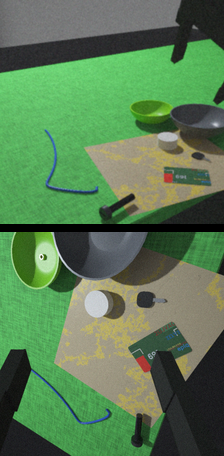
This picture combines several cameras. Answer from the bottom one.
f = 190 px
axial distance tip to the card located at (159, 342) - 12.1 cm
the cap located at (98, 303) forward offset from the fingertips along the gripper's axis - 16.8 cm
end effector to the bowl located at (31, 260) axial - 27.5 cm
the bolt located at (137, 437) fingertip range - 27.3 cm
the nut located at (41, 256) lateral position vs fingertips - Left 9.6 cm
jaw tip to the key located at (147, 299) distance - 17.7 cm
